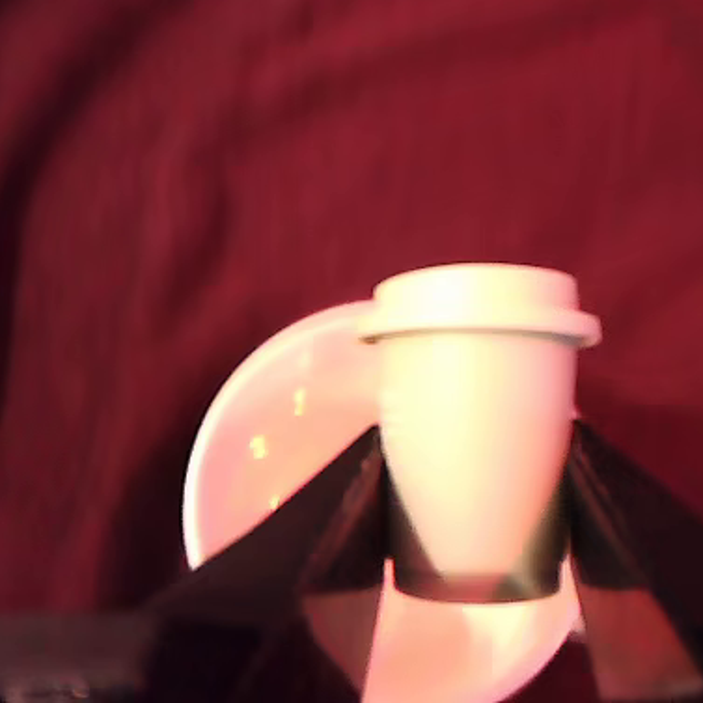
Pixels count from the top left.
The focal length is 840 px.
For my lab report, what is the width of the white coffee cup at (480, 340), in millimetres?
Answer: Approx. 26 mm
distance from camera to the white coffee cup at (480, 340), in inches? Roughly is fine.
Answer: Approx. 4 in
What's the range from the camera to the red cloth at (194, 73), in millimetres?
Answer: Approx. 303 mm
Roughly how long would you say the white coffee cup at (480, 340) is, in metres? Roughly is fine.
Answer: Approx. 0.04 m
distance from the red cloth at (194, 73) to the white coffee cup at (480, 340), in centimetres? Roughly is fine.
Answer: Approx. 23 cm
